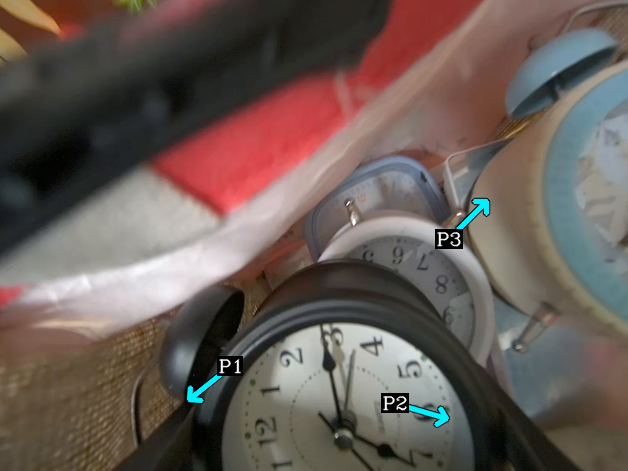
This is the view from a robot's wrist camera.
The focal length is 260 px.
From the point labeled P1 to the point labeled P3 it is 124 millimeters.
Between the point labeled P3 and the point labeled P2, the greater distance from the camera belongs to the point labeled P3.
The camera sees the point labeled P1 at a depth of 83 millimeters.
